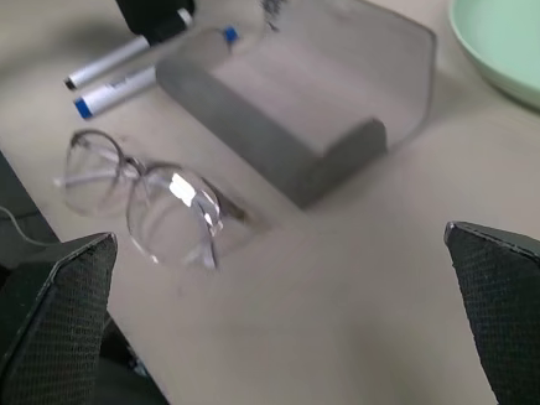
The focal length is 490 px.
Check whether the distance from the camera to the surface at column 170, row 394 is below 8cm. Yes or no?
No.
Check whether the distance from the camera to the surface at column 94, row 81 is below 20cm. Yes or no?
No.
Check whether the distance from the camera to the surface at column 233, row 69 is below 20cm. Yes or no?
No.
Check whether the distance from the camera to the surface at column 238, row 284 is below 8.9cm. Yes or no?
No.
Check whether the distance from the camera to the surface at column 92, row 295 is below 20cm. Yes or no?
Yes.
